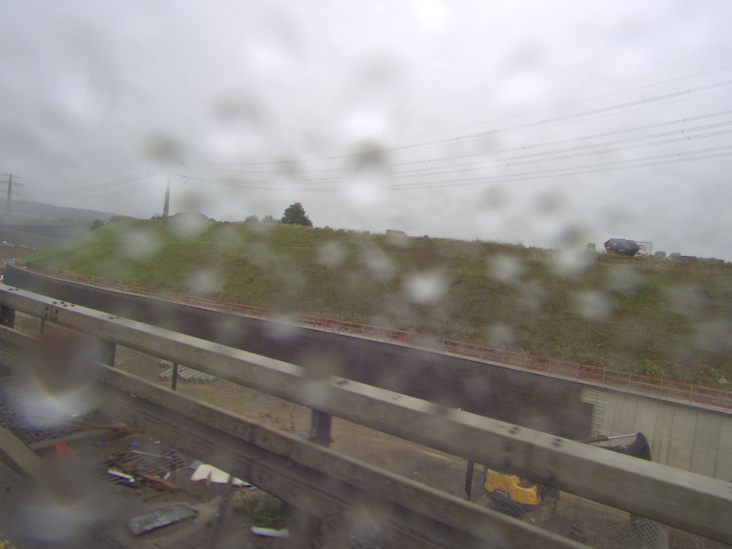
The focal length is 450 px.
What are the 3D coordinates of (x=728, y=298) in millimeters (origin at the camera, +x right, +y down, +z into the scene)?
(31779, 1975, 38668)

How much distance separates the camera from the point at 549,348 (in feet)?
126

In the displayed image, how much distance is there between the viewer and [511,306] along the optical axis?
1793 inches

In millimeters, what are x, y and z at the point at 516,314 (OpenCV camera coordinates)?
(14906, 3802, 44225)

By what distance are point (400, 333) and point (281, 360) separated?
1472cm

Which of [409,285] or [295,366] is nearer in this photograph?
[295,366]

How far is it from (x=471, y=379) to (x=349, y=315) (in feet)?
58.3

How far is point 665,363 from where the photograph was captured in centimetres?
3450

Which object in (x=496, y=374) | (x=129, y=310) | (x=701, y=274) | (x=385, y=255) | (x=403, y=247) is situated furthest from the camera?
(x=129, y=310)

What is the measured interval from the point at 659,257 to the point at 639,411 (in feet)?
83.9

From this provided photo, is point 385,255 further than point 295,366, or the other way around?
point 385,255

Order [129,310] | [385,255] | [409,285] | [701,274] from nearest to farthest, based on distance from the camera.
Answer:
1. [701,274]
2. [409,285]
3. [385,255]
4. [129,310]

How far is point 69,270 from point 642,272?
5040 centimetres

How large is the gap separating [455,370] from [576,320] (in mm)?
12357

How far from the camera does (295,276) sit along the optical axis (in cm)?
6627

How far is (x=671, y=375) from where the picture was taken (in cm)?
3330

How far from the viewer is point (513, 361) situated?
3993 centimetres

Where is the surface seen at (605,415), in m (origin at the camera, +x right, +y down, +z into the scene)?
(17.68, 10.01, 32.60)

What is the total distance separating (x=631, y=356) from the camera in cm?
3599

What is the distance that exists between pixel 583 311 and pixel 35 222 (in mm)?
44422

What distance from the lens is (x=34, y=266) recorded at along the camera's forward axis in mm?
4508

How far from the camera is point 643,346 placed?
3652 centimetres

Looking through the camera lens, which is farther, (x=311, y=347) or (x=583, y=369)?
(x=311, y=347)
